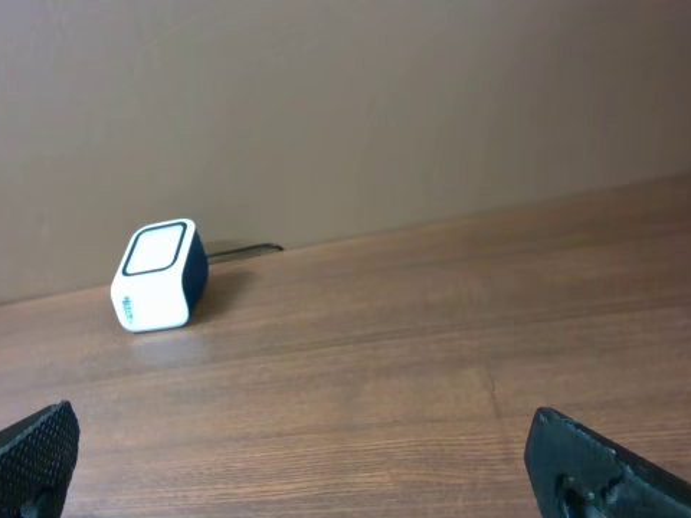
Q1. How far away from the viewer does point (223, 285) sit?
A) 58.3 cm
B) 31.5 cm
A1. A)

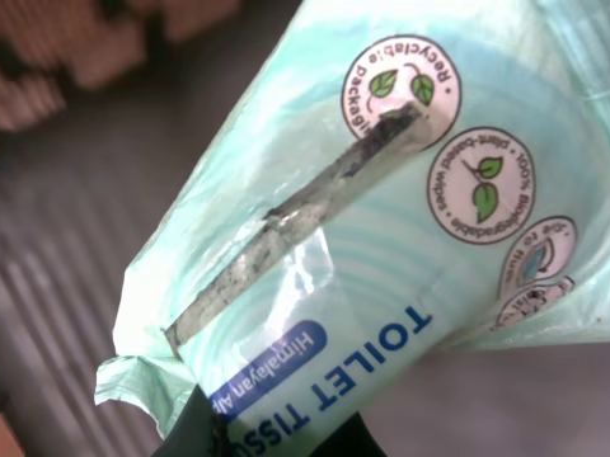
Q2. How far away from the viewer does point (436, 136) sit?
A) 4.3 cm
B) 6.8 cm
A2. B)

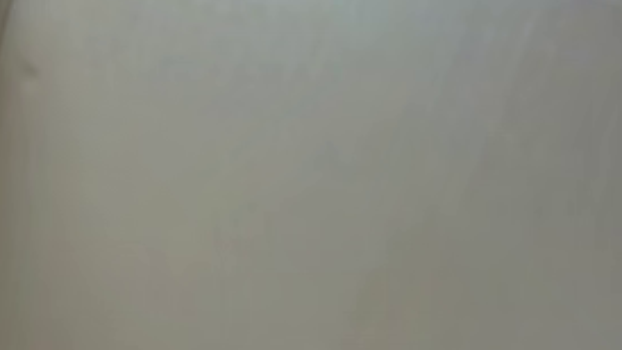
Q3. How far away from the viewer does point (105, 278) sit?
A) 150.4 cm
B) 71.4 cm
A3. B)

